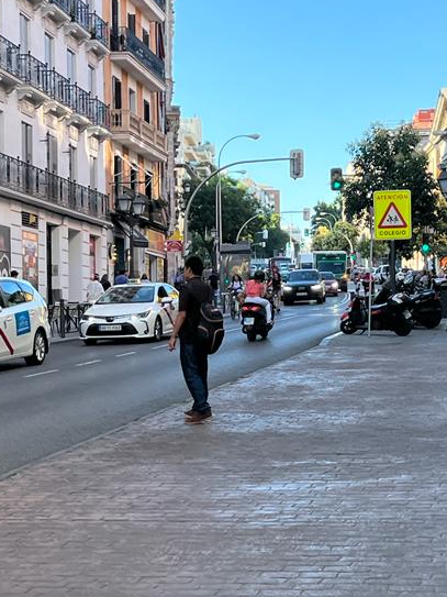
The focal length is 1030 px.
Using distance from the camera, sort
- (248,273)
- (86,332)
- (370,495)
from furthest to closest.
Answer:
1. (248,273)
2. (86,332)
3. (370,495)

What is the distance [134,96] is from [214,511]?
45.1 meters

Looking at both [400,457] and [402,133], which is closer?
[400,457]

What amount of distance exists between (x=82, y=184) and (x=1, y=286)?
23624mm

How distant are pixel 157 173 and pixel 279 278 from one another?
37.0 ft

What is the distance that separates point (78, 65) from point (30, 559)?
127ft

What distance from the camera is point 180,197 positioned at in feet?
252

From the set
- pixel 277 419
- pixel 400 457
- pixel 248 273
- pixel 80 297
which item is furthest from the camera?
pixel 248 273

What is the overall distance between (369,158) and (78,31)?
19682 mm

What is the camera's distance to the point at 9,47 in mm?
34518

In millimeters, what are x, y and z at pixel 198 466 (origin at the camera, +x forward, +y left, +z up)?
(8347, 202, -1358)

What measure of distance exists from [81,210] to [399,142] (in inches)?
833

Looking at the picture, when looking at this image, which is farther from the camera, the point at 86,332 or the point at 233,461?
the point at 86,332

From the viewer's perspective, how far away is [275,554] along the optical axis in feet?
18.5

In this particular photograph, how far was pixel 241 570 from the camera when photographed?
536cm

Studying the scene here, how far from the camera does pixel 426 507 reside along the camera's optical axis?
21.5 feet

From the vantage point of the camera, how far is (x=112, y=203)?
1793 inches

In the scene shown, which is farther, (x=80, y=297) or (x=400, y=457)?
(x=80, y=297)

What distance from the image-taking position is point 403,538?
582 cm

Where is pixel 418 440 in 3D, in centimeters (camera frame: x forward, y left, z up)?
(920, -176, -128)

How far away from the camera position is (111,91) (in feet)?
153

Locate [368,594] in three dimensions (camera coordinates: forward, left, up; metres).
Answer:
(4.85, -0.69, -1.40)

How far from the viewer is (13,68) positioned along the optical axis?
34.9 m
